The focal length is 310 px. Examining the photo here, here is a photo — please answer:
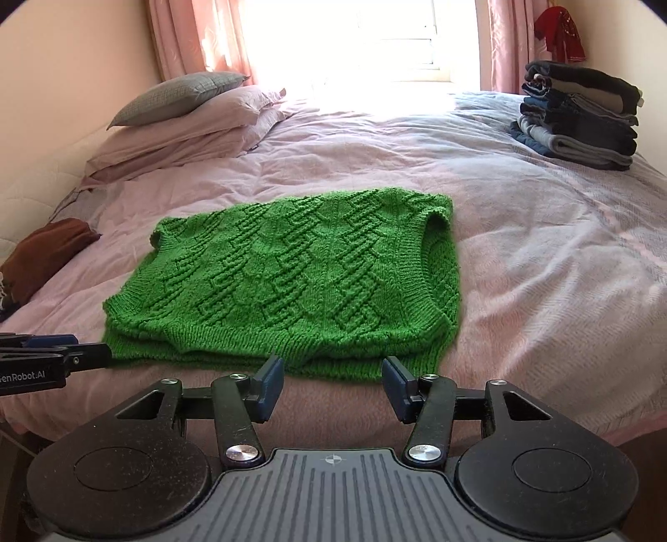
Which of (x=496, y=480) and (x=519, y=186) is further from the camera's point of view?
(x=519, y=186)

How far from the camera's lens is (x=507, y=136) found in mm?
679

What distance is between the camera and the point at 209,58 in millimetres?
1496

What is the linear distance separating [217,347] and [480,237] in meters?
0.313

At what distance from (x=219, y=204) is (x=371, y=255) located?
0.372 m

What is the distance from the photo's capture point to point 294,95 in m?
1.737

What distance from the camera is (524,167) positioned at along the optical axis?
1.486ft

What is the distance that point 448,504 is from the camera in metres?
0.042

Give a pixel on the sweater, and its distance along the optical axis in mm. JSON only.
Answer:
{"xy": [291, 284], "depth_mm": 300}

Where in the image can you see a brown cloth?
(42,254)

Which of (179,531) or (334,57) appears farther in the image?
(334,57)

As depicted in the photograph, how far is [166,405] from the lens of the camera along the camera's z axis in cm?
7.2

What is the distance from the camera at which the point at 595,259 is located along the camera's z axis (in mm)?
261

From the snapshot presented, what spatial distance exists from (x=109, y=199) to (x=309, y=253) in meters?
0.815

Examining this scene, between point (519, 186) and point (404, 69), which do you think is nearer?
point (519, 186)

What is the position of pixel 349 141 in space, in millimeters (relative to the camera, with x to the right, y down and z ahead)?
(36, -344, 675)

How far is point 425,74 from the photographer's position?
2255mm

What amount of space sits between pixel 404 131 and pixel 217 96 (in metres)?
0.610

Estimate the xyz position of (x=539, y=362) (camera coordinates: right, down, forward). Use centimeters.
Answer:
(17.0, 6.2, 21.1)
